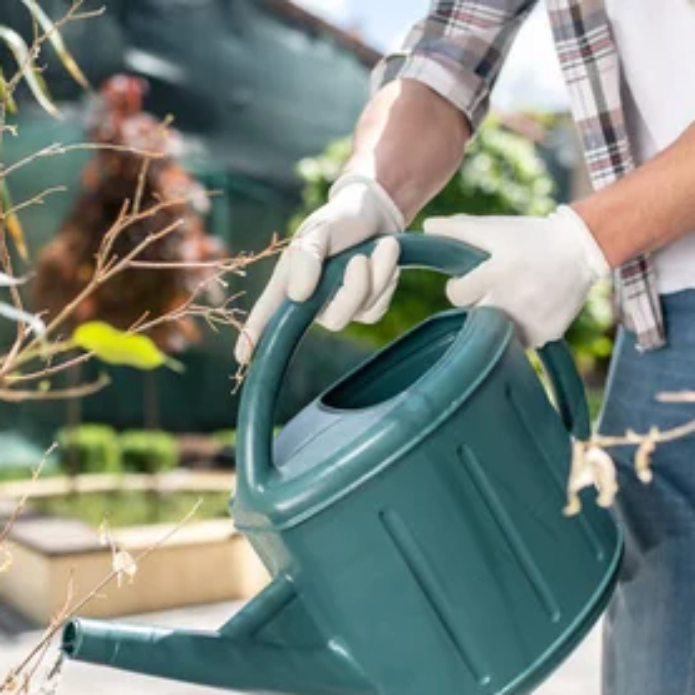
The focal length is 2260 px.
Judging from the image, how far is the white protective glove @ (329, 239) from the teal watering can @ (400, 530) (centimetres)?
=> Close to 39.5 centimetres.
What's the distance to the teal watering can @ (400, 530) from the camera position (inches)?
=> Approximately 65.1 inches.
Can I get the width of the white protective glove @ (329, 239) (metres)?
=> Around 0.102 metres across.
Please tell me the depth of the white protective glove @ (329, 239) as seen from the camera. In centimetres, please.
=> Somewhere near 195.7 centimetres.
